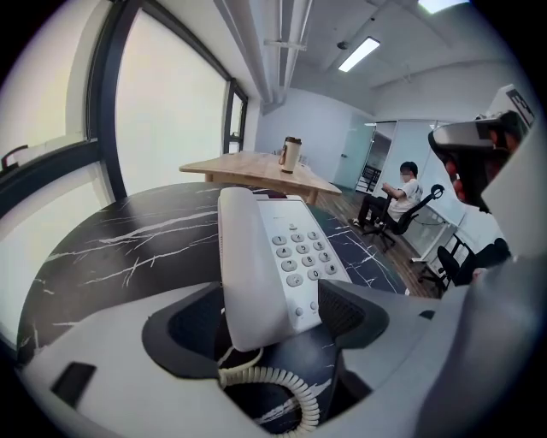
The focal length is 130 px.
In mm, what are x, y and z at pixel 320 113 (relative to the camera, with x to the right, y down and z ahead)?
(1322, -2845, 2766)

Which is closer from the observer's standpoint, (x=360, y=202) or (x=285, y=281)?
(x=285, y=281)

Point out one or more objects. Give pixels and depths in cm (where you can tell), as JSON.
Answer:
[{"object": "round black marble table", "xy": [128, 249]}, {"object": "office chair", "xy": [397, 224]}, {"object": "white handset", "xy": [243, 265]}, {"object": "tumbler", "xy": [291, 154], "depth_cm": 62.2}, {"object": "wooden table", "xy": [255, 170], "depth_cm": 60.6}]

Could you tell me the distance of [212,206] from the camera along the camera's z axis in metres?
0.305

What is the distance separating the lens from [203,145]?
4.134 feet

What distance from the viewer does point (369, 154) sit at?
3.157m

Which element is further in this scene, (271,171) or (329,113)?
(329,113)

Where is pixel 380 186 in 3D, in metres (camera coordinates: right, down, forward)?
(2.592, -0.783, 2.477)

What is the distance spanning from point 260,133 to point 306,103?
1.512 m

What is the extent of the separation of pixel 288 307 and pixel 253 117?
3.142 m

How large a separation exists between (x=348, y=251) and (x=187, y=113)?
4.840ft

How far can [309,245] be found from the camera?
6.85 inches

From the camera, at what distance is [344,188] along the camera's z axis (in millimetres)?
3726

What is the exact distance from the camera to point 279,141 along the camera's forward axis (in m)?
3.220

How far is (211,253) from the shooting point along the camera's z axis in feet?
0.622

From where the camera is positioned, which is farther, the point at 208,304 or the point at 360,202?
the point at 360,202

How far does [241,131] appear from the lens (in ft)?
7.777

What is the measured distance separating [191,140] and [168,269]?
4.429 ft
